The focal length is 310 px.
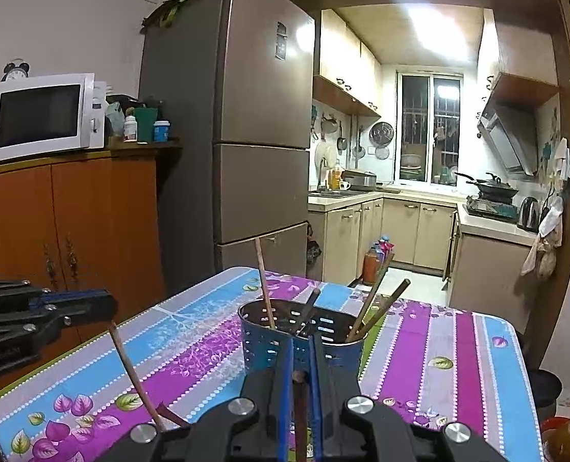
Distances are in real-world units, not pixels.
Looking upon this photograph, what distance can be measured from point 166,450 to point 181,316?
60.4 cm

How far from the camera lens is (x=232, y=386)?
1.356 ft

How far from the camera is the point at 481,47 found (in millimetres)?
1939

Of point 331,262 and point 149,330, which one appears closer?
point 149,330

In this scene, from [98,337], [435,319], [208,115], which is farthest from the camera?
[208,115]

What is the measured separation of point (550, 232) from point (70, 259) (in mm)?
1913

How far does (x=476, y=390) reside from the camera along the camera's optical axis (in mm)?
372

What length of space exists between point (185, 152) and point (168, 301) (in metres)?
0.630

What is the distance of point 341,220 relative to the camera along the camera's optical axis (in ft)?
7.012

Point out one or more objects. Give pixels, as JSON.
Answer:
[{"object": "darker chopstick", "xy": [300, 447]}]

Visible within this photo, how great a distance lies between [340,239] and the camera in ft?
7.128

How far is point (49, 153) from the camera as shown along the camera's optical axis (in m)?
0.704

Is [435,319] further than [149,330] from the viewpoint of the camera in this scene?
Yes

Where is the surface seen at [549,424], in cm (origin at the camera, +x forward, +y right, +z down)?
(78.5, 115.4, 79.7)

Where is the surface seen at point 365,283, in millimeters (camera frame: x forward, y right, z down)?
(2734, 727, 466)

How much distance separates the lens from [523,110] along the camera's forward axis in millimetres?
1626

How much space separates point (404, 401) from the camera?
372 millimetres

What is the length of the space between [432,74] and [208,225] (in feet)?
10.855
